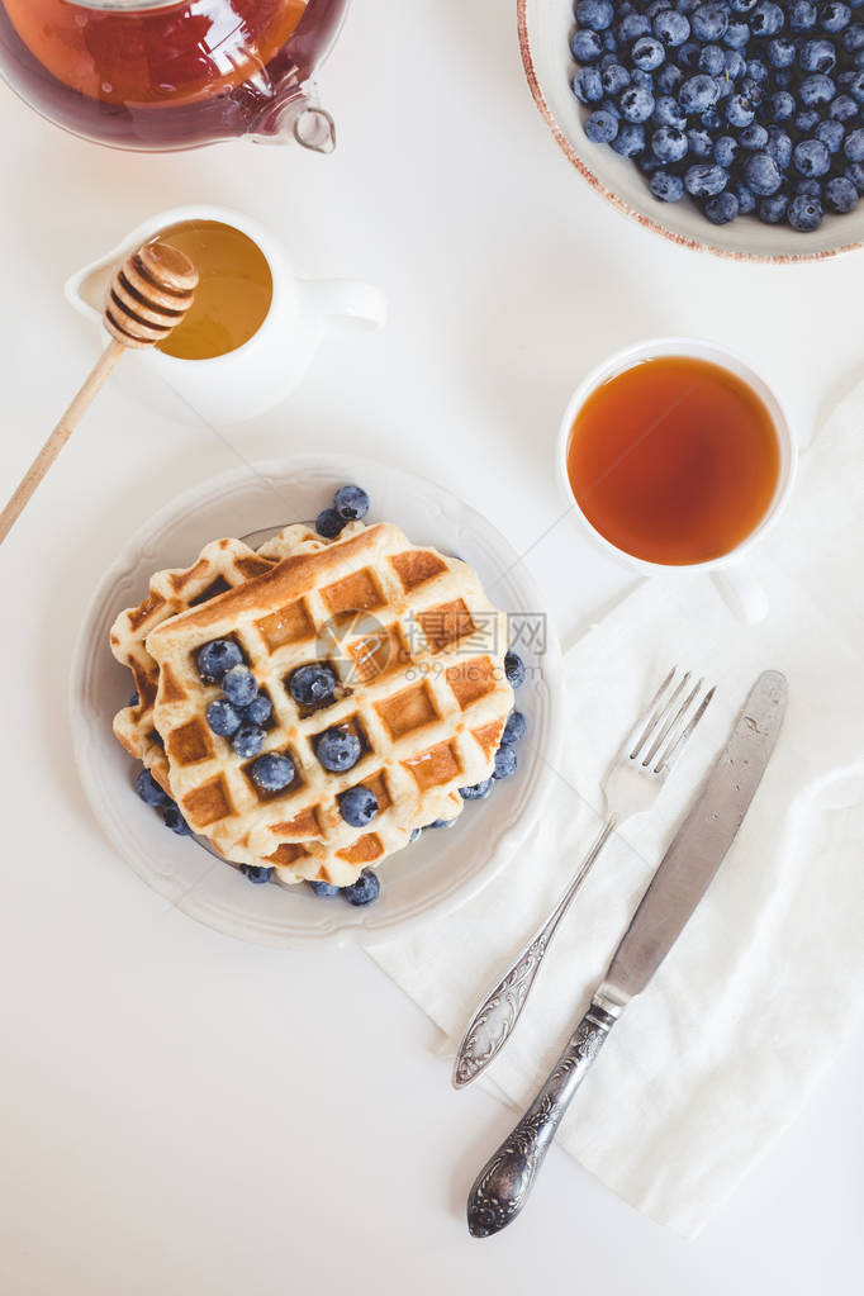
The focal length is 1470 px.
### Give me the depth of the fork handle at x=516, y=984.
Roughly 56.7 cm from the viewpoint.

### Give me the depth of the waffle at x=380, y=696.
Roughly 51.7 cm from the viewpoint.

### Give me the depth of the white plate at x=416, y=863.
Roughly 55.5 cm from the viewpoint.

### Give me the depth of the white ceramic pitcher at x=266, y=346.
Roughly 52.0 cm from the viewpoint.

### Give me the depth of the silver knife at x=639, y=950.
Roughly 56.6 cm from the viewpoint.

